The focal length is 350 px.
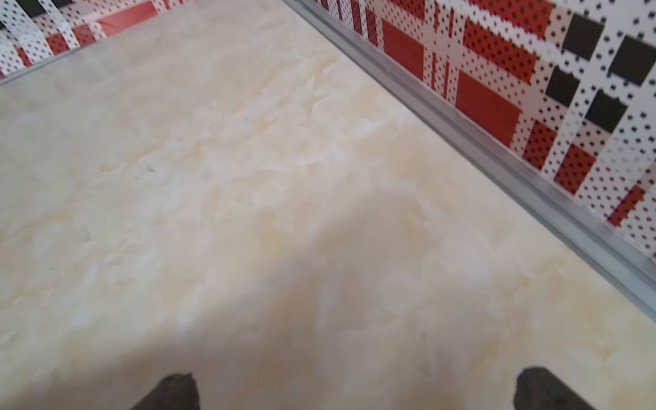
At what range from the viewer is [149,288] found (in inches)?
9.09

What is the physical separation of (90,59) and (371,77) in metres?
0.328

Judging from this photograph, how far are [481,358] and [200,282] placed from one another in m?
0.170

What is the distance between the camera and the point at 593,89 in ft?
0.661

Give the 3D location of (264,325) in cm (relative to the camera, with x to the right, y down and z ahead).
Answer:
(-3.6, 6.4, 20.1)

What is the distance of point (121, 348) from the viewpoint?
21.1 cm

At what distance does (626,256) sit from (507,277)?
0.088m

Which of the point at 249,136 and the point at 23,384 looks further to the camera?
the point at 249,136

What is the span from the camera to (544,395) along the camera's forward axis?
0.080 metres

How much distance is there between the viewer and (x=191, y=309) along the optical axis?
8.53 inches

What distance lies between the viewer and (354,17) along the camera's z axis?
0.408 m

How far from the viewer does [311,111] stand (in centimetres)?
30.2

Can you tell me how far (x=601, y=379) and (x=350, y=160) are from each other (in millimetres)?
189

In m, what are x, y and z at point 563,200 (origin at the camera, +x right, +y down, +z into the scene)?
(0.173, -0.003, 0.241)

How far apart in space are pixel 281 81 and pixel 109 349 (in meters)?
0.242

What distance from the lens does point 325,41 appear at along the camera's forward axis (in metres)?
0.364

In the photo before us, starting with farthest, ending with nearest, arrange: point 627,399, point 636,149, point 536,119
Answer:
point 536,119 → point 636,149 → point 627,399

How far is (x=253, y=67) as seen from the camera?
357 millimetres

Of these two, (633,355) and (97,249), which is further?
(97,249)

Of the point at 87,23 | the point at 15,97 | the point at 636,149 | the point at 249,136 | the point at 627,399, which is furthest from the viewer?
the point at 87,23

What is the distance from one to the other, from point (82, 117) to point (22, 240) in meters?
0.129

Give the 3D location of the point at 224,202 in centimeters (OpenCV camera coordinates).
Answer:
(-7.5, -0.2, 26.0)
